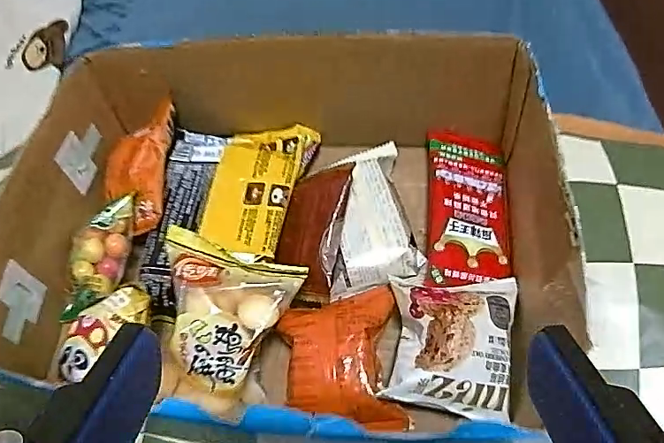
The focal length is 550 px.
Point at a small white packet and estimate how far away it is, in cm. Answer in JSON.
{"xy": [456, 343], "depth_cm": 28.4}
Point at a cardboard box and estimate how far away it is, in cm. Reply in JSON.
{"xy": [362, 88], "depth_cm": 38.8}
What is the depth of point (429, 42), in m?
0.350
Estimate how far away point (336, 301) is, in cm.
33.8
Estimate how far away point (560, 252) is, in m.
0.266
